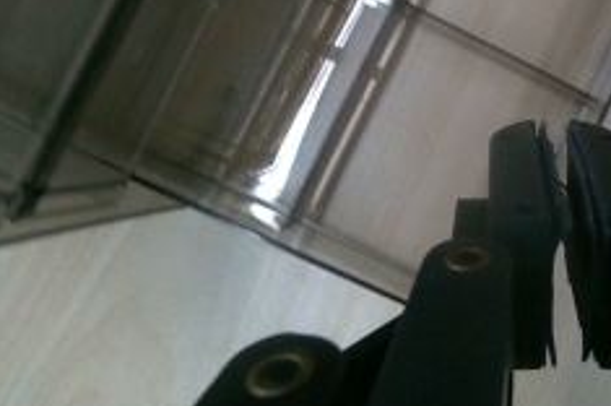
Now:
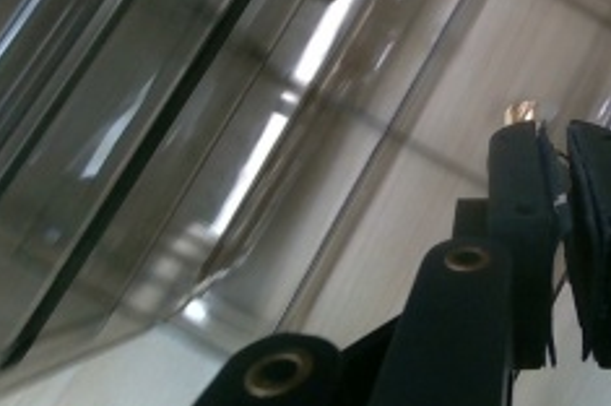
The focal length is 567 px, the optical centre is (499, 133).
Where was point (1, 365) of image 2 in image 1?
[14, 213]
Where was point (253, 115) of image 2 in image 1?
out of view
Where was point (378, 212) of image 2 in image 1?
[395, 91]
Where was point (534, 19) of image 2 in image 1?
out of view
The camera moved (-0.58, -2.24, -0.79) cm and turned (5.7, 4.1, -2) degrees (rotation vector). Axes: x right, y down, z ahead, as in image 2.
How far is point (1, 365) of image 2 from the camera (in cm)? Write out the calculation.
Same point in image 1: (14, 213)
Lens distortion: small
With the camera's turn undone = (14, 213) rotated by (-5.7, -4.1, 2) degrees = (-75, 260)
Shift in y = 260 - 365 = -105 px
Pixels from centre = 260 - 133 = 127 px
Depth = (focal length * move down - pixels from centre * move ahead) / shift = (567 * (-2.24) - 127 * (-0.79)) / (-105) = (-1270.08 - (-100.33)) / (-105) = -1169.75 / (-105) = 11.1 cm
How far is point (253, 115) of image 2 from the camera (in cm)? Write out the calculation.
Same point in image 1: out of view, so can't triangulate
Depth ≈ 17.9 cm
